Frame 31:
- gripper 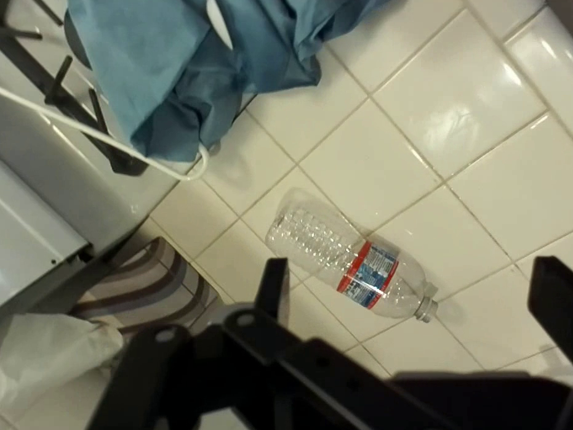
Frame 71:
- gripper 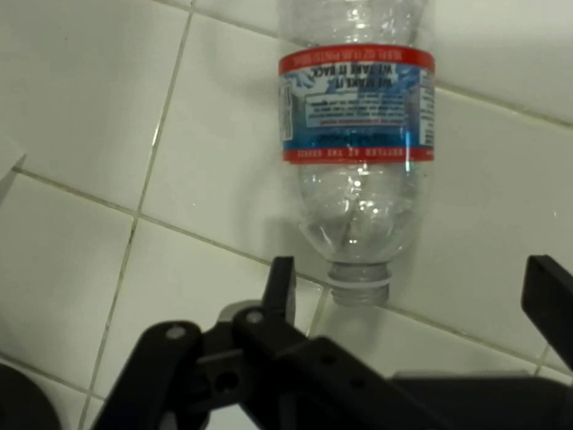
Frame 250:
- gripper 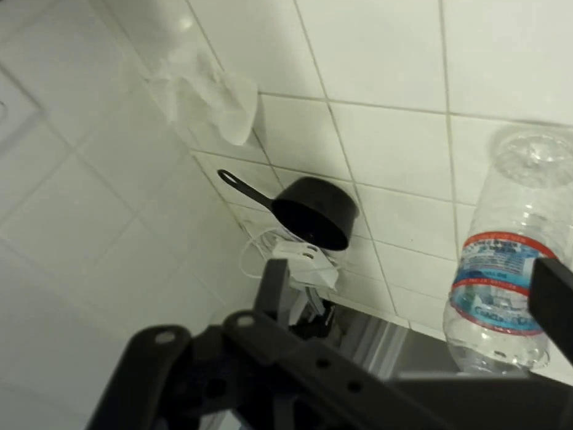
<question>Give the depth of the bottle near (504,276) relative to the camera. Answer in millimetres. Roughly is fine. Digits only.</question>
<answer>279</answer>
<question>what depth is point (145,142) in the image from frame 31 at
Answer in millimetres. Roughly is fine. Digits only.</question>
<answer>446</answer>
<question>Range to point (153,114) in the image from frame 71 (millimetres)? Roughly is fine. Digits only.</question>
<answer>246</answer>
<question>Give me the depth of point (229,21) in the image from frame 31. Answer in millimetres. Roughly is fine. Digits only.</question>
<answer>371</answer>
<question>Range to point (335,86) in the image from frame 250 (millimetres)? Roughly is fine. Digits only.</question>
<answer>381</answer>
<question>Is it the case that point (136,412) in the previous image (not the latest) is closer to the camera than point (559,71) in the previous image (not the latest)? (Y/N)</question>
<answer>Y</answer>
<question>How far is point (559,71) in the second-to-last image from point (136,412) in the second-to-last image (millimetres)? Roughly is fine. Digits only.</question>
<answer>212</answer>
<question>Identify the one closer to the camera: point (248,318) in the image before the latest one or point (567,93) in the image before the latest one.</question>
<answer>point (248,318) in the image before the latest one</answer>
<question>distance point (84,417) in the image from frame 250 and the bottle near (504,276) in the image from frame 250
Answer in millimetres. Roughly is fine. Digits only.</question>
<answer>535</answer>
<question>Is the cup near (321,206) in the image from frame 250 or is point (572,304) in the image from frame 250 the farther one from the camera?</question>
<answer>cup near (321,206) in the image from frame 250</answer>
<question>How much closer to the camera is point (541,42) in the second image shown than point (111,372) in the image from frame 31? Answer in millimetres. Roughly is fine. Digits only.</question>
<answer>386</answer>
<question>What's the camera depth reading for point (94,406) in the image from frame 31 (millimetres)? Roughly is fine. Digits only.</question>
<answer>568</answer>
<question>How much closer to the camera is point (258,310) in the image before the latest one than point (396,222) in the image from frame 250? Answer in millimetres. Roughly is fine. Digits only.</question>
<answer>391</answer>
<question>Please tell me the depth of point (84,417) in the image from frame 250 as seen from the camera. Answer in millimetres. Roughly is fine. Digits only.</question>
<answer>582</answer>
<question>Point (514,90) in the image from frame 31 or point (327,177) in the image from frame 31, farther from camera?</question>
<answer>point (327,177) in the image from frame 31</answer>
